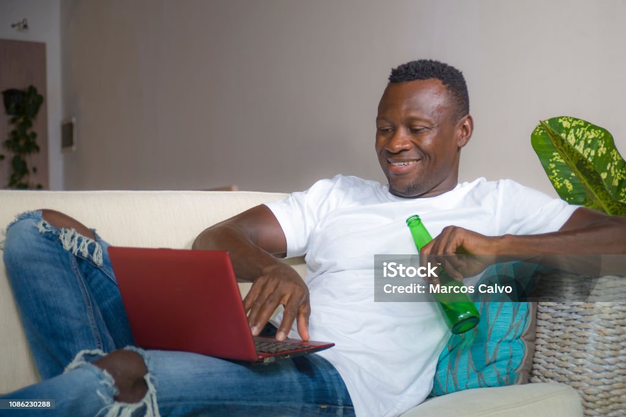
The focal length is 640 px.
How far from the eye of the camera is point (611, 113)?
5.35 feet

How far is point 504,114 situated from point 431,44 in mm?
404

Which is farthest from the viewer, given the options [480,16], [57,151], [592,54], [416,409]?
[57,151]

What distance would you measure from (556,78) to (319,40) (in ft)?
3.98

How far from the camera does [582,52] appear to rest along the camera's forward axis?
1.70 m

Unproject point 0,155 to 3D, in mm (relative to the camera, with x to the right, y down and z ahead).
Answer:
(-2824, -478, 5750)

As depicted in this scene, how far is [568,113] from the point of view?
68.5 inches

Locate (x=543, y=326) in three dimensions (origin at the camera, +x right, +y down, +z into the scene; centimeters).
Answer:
(43, 22, 120)

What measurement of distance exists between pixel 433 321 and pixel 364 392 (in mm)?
239

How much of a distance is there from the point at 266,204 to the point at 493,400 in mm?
630

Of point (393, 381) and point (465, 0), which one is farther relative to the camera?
point (465, 0)

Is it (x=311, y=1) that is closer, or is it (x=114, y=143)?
(x=311, y=1)

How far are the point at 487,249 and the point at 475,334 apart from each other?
0.65 feet

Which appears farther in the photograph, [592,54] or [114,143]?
[114,143]

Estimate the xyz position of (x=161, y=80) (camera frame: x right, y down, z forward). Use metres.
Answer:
(-1.02, -0.86, 4.25)

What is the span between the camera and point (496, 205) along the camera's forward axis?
131cm

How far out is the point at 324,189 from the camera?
145 cm

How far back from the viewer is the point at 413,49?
7.32 ft

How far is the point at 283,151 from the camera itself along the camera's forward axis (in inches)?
117

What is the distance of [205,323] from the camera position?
2.92 ft

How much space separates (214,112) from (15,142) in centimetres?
307

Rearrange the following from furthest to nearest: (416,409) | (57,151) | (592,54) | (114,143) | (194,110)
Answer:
(57,151), (114,143), (194,110), (592,54), (416,409)

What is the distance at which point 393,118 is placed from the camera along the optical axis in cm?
138
